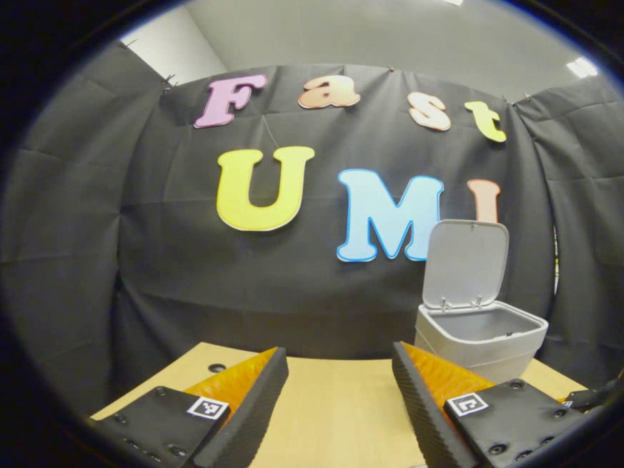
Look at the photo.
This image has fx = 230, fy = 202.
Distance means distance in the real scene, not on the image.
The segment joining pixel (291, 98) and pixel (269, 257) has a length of 72 cm.
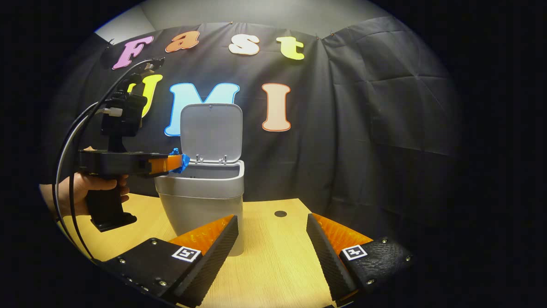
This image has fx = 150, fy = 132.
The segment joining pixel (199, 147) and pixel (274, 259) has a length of 45 cm.
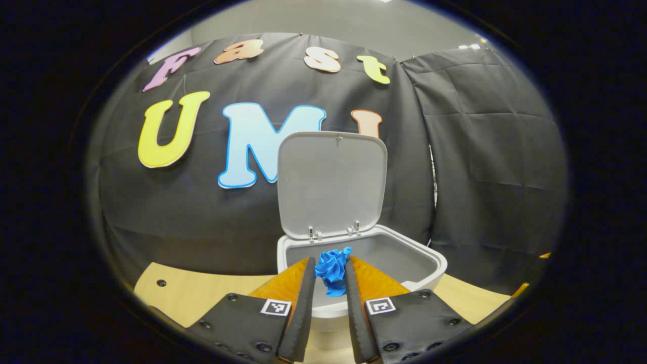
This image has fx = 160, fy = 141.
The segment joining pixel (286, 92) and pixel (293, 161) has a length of 46 cm.
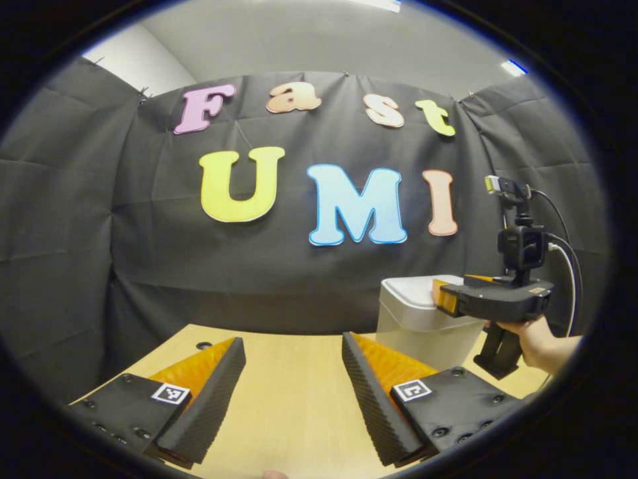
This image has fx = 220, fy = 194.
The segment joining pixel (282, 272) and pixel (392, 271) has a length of 41 cm.
